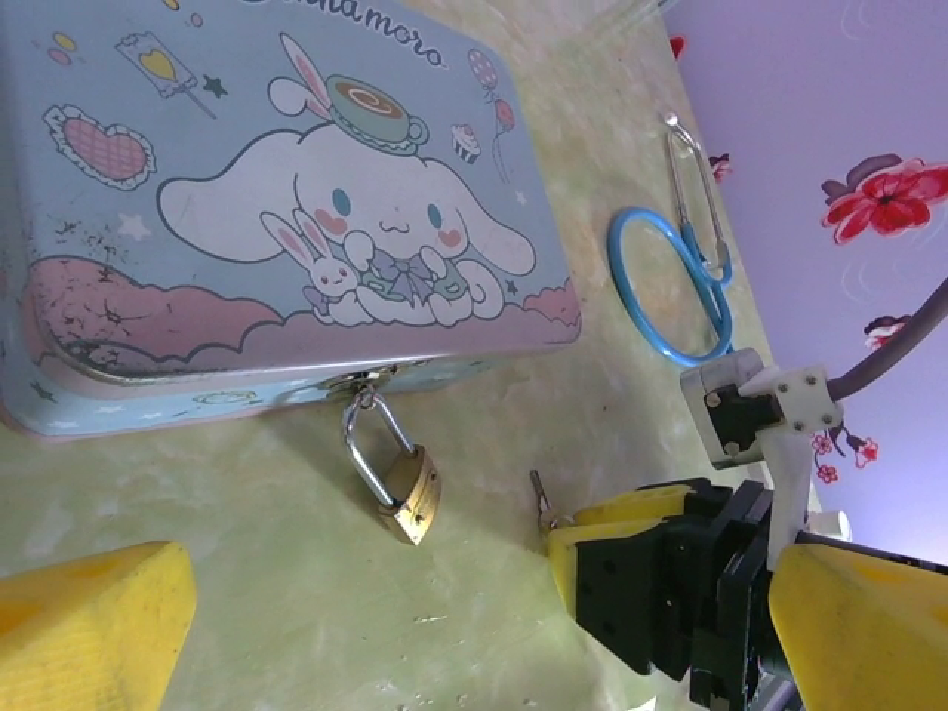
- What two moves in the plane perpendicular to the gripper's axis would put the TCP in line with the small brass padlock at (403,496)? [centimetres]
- left 2.8 centimetres, down 7.5 centimetres
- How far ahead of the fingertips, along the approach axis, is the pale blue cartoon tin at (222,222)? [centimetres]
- 6.1 centimetres
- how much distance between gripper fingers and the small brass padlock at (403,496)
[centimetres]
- 12.0 centimetres
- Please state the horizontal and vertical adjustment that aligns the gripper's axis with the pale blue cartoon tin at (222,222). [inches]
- left 2.4 inches, up 1.3 inches
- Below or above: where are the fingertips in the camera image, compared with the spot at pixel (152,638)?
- above
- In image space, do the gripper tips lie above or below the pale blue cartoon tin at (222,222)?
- below
